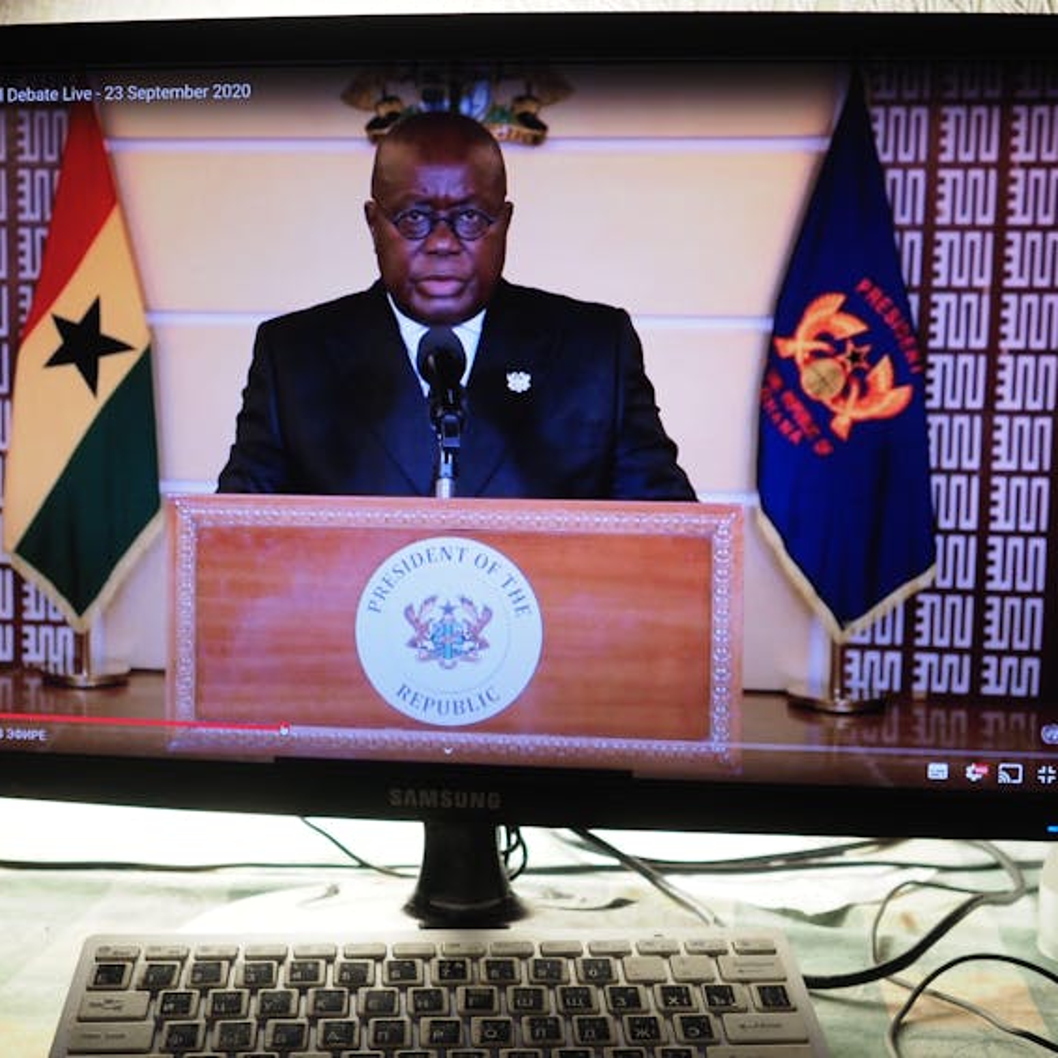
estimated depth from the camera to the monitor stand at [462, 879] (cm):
81.4
